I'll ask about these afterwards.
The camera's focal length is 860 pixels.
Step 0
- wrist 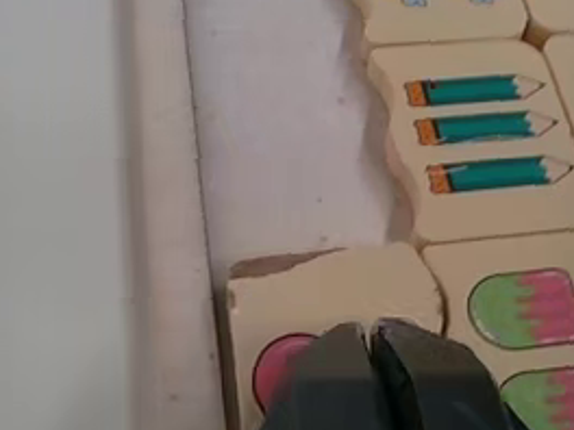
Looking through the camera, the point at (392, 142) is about 12.8 centimetres away.
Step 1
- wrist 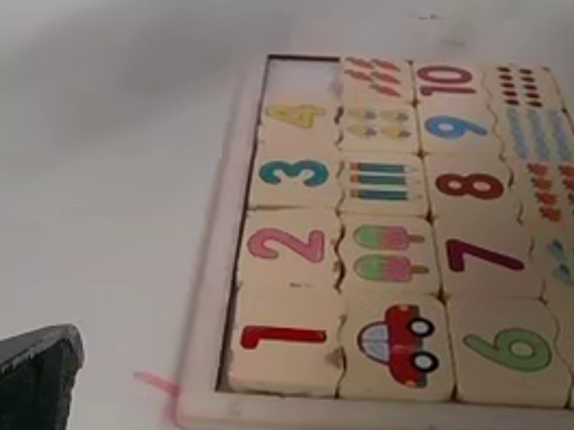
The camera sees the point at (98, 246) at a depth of 24.3 centimetres.
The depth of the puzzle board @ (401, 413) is 19.5 centimetres.
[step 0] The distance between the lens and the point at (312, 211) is 12.2 centimetres.
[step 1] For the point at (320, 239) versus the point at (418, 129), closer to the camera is the point at (320, 239).
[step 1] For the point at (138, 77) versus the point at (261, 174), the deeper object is the point at (138, 77).
